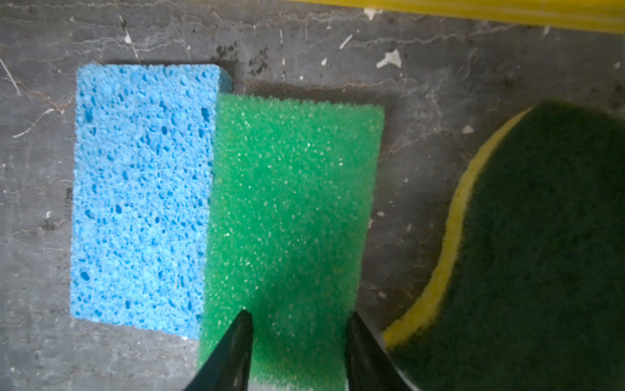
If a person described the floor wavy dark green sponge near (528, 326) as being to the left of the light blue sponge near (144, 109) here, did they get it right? No.
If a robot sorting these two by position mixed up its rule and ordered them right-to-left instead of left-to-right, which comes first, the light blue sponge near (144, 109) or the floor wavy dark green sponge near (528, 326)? The floor wavy dark green sponge.
